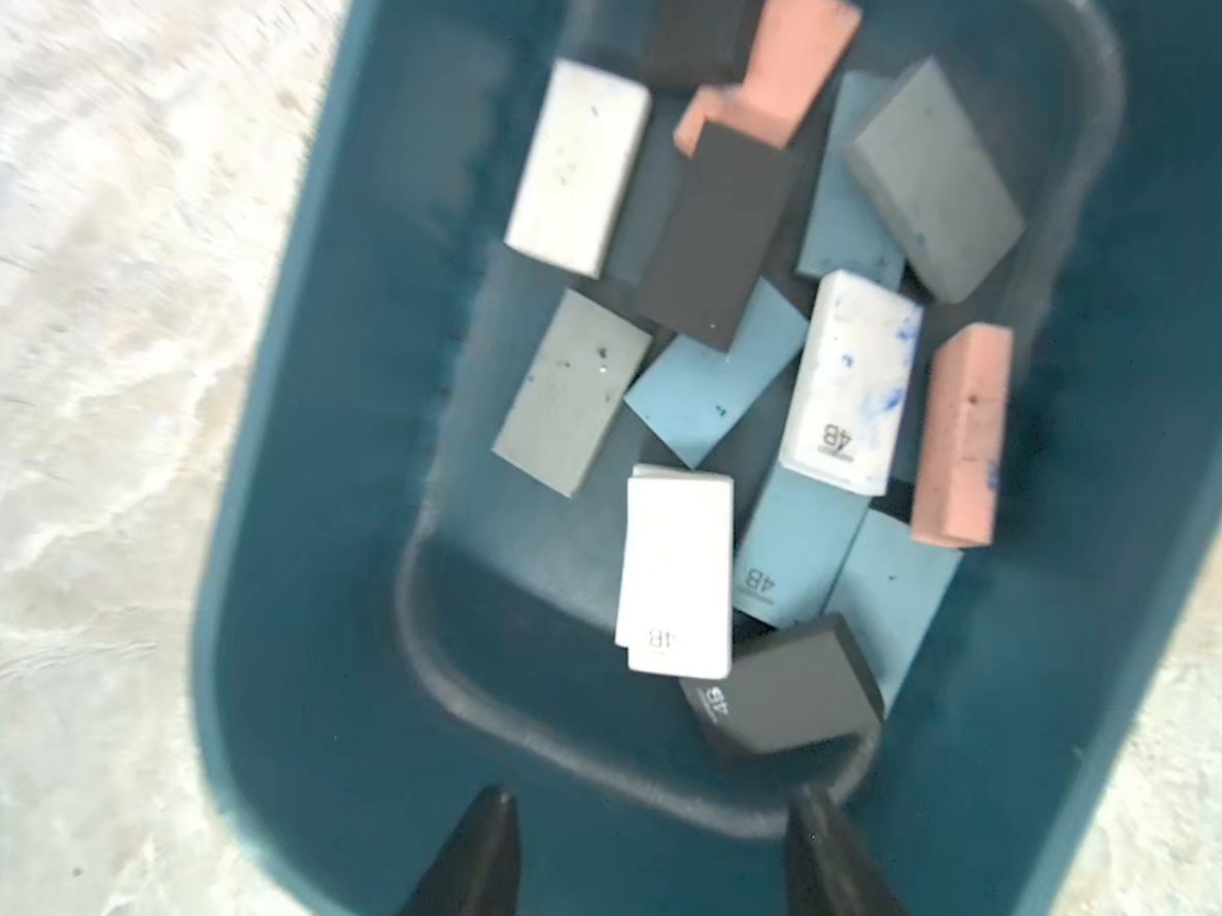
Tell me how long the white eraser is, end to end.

About 1.8 inches

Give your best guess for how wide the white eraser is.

About 1.0 inches

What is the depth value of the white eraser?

About 6.5 inches

